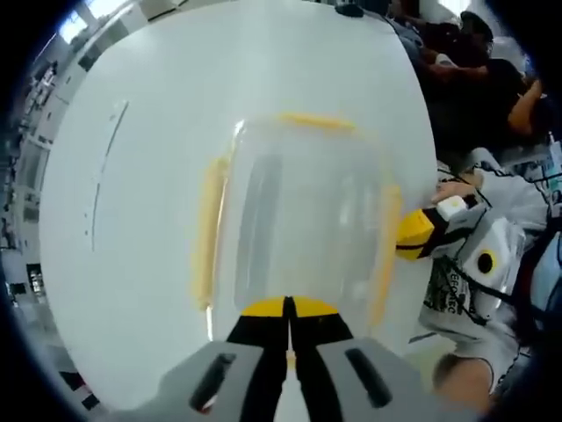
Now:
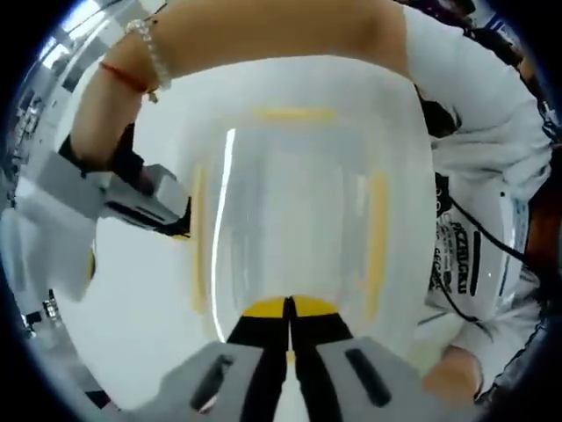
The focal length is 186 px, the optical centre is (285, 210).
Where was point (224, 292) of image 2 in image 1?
[227, 291]
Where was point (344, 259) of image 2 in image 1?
[349, 268]
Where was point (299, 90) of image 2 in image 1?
[320, 100]
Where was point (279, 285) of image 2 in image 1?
[284, 287]
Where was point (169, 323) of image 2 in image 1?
[164, 318]
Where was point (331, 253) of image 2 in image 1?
[337, 261]
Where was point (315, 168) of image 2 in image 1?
[329, 177]
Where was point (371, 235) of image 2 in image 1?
[377, 246]
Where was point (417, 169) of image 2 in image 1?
[423, 187]
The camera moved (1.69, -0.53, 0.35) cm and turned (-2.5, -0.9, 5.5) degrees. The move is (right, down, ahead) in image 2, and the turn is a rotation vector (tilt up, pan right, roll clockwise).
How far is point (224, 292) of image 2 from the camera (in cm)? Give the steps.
Same point in image 1: (227, 291)
Lens distortion: too large to triangulate
Depth ~ 20.0 cm
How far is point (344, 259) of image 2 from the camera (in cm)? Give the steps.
Same point in image 1: (349, 268)
Lens distortion: too large to triangulate
Depth ~ 20.1 cm
